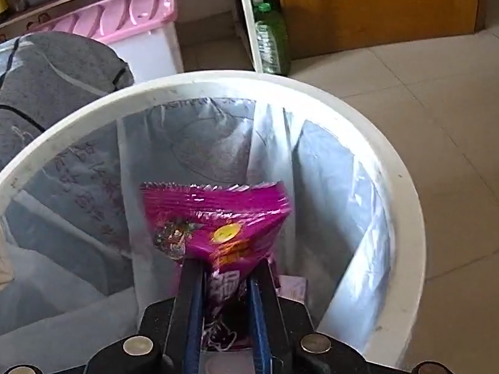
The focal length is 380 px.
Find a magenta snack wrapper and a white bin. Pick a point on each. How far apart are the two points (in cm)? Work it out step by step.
Magenta snack wrapper: pixel (229, 228), depth ≈ 11.3 cm
White bin: pixel (222, 127), depth ≈ 25.7 cm
Gap in the image plane ≈ 4.9 cm
Depth gap = 25.7 − 11.3 = 14.4 cm
Distance = √(gap in the image plane² + depth gap²) = √(4.9² + 14.4²) = 15.2 cm
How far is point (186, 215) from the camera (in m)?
0.121
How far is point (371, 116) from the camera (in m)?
0.968
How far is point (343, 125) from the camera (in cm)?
18.8
